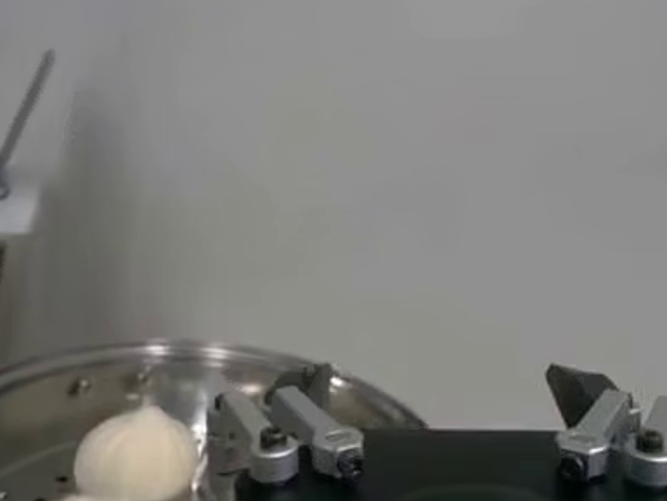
Prompt: Between the point at [468, 71] and the point at [385, 227], which is further from where the shot was taken? Use a full sentence.
Response: In terms of distance to the camera, between the point at [385, 227] and the point at [468, 71] the larger belongs to the point at [385, 227].

Prompt: Say which is nearer to the lens: the point at [525, 25] or the point at [238, 115]. Use a full sentence.
Response: Between the point at [525, 25] and the point at [238, 115], the one more in the foreground is the point at [525, 25].

Prompt: Find the distance between the point at [49, 40] and the camera. I need it in centimetres. Use a full sentence.
Response: Looking through the camera, the point at [49, 40] is about 124.4cm away.

Prompt: What distance is the point at [291, 326] from the camera at, in centimetres? Use a full sentence.
Response: From the look of it, the point at [291, 326] is 82.8cm from the camera.

Prompt: depth of the point at [527, 224]
I need it in centimetres. Use a full sentence.
Response: Looking through the camera, the point at [527, 224] is about 55.1cm away.

